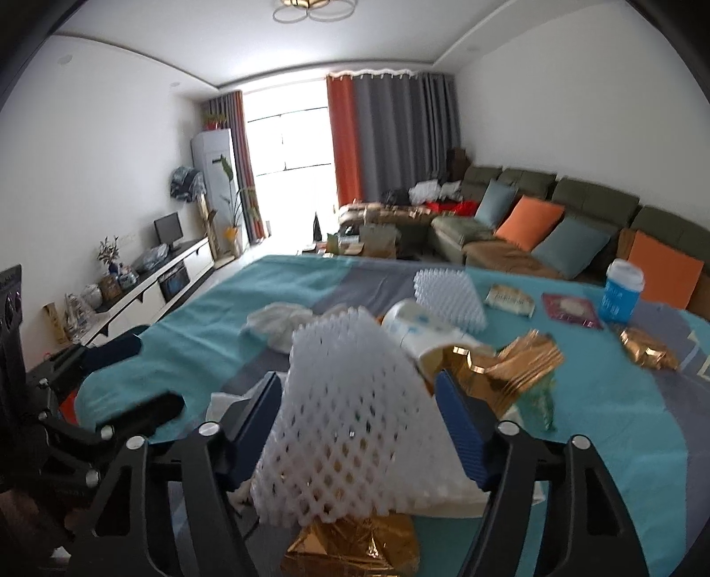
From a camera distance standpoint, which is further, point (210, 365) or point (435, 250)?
point (435, 250)

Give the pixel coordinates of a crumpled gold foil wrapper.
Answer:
[350,552]

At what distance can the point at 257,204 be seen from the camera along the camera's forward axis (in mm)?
3320

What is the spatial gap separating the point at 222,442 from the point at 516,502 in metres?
0.080

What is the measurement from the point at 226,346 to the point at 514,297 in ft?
1.099

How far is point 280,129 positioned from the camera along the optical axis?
9.969ft

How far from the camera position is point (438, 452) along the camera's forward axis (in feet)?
0.351

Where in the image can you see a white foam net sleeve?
[346,426]

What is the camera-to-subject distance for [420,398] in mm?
125

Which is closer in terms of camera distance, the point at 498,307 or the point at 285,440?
the point at 285,440

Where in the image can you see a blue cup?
(621,291)

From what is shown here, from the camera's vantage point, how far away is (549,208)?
127.3cm

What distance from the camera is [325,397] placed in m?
0.124

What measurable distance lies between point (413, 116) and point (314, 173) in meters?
1.569

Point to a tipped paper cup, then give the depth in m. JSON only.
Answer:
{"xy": [422, 328], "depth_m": 0.198}

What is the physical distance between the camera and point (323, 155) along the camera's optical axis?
327.2cm

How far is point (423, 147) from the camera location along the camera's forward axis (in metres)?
3.067

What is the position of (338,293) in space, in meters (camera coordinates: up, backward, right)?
(0.018, -0.355, -0.025)

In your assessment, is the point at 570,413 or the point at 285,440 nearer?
the point at 285,440

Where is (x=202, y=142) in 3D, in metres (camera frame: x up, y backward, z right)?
(2.003, -2.468, -1.894)

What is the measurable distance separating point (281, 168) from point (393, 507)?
3968mm

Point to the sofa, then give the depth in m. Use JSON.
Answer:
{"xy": [577, 195], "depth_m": 1.144}
